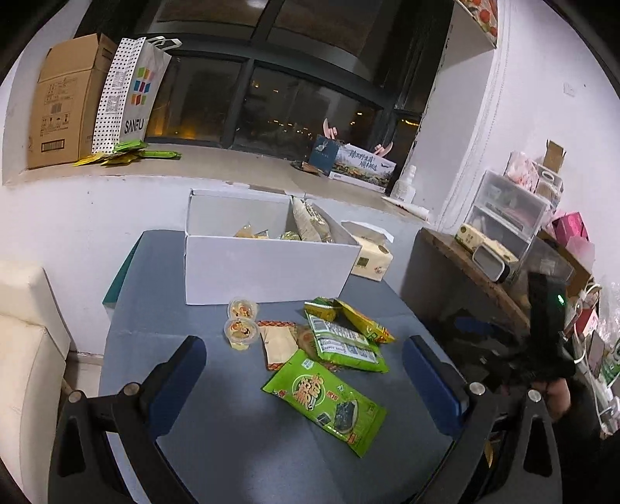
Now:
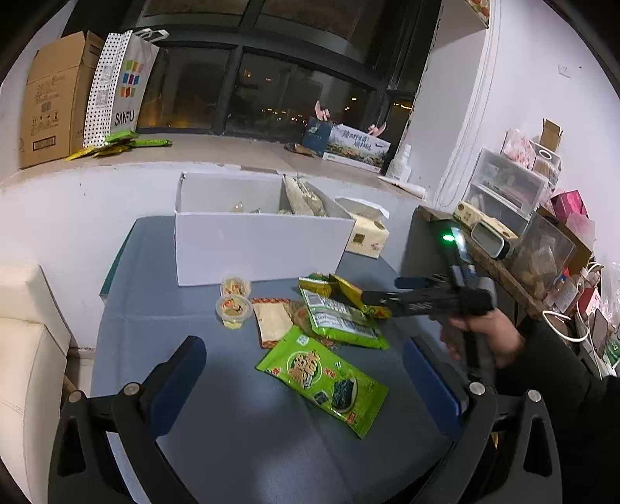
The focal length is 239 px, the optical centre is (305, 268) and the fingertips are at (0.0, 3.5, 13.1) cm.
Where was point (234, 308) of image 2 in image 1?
[242, 331]
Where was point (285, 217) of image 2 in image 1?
[293, 243]
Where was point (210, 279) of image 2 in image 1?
[218, 299]
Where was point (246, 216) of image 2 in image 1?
[255, 240]
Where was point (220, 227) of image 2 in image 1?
[230, 251]
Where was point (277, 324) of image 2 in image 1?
[283, 347]
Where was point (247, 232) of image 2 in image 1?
[256, 257]
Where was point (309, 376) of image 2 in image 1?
[313, 398]
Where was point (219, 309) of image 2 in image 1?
[227, 331]
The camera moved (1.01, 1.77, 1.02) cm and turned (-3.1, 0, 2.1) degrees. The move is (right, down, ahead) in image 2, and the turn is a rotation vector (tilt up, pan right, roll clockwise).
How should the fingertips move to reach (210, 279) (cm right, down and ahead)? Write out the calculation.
Match in image 1: (218, 299)
Lens distortion: too large to triangulate
Depth ≈ 34.3 cm
Right of the camera ≈ -14.5 cm
Down from the camera ≈ 1.6 cm
Offset = (right, down, depth) - fingertips = (-14.5, 1.6, 34.3) - (0.0, 3.5, 13.1) = (-14.5, -1.9, 21.2) cm
Would closing now pinch that exact spot? no
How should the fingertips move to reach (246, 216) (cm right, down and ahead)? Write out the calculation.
Match in image 1: (255, 240)
Lens distortion: too large to triangulate
Depth ≈ 30.4 cm
Right of the camera ≈ -7.9 cm
Down from the camera ≈ -6.9 cm
Offset = (right, down, depth) - fingertips = (-7.9, -6.9, 30.4) - (0.0, 3.5, 13.1) = (-7.9, -10.4, 17.3) cm
Would closing now pinch that exact spot? no
